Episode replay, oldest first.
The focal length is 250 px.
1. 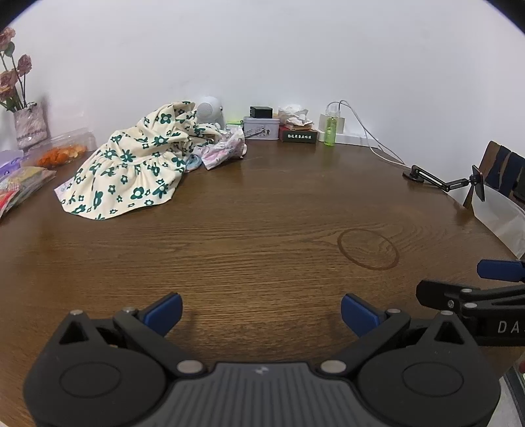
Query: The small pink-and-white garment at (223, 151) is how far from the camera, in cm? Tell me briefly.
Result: Around 45.0 centimeters.
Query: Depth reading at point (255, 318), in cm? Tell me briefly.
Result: 18.7 centimeters.
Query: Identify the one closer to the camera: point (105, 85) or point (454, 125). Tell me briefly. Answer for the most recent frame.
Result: Point (105, 85).
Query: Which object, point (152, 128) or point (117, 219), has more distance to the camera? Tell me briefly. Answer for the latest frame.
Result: Point (152, 128) is farther.
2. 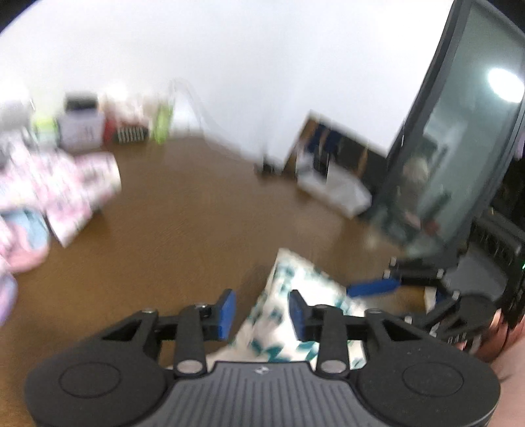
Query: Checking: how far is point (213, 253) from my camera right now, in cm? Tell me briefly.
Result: About 28.2 centimeters.
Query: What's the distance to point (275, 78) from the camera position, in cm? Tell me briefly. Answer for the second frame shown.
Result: The camera is 91.5 centimeters from point (275, 78).
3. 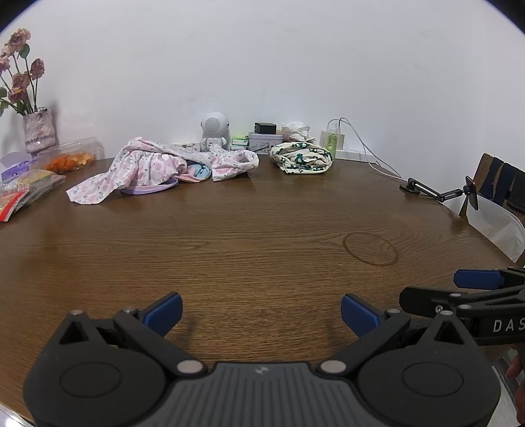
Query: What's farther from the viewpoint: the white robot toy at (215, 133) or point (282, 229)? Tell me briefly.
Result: The white robot toy at (215, 133) is deeper.
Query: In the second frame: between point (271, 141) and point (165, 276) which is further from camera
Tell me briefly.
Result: It's point (271, 141).
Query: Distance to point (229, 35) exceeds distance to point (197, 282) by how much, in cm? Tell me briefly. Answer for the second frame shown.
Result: 33.0 centimeters, approximately.
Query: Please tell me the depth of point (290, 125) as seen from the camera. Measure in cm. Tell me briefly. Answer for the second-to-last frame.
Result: About 125.6 centimeters from the camera.
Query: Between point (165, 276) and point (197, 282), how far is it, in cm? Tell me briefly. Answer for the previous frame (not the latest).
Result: 3.3 centimeters
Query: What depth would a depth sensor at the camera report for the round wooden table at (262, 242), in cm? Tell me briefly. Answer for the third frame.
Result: The depth is 29.6 centimeters.
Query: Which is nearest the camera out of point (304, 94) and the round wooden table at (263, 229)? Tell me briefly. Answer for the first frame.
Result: Pretty sure it's the round wooden table at (263, 229).
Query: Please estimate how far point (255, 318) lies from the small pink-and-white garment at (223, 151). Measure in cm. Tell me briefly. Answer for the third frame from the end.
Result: ~35.7 centimeters
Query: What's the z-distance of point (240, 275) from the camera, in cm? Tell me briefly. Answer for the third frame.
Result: Roughly 24.2 centimeters from the viewpoint.
